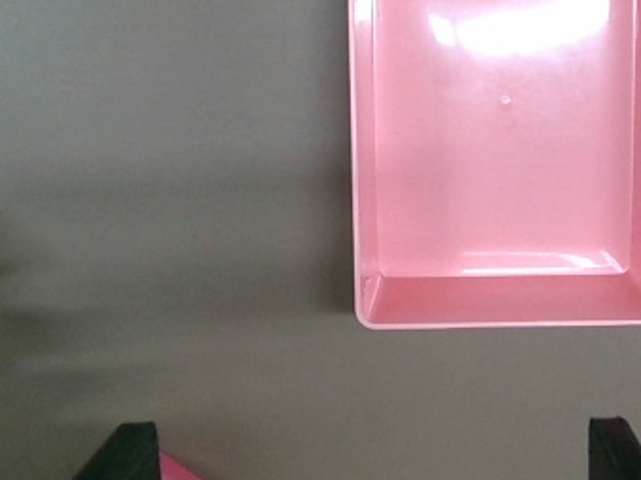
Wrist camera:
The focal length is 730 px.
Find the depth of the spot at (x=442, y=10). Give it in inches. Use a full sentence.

In this image, the depth of the spot at (x=442, y=10) is roughly 22.9 in.

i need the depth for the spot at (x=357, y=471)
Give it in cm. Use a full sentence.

Seen from the camera, the spot at (x=357, y=471) lies at a depth of 68.6 cm.

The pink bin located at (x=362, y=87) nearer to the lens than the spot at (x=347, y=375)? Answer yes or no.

yes

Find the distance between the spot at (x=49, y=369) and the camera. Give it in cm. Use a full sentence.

Relative to the camera, the spot at (x=49, y=369) sits at a depth of 70.2 cm.

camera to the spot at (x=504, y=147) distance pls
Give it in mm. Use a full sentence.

In camera coordinates, the spot at (x=504, y=147) has a depth of 600 mm.

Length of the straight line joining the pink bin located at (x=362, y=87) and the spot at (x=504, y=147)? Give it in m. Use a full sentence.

As the crow flies, the pink bin located at (x=362, y=87) to the spot at (x=504, y=147) is 0.139 m.

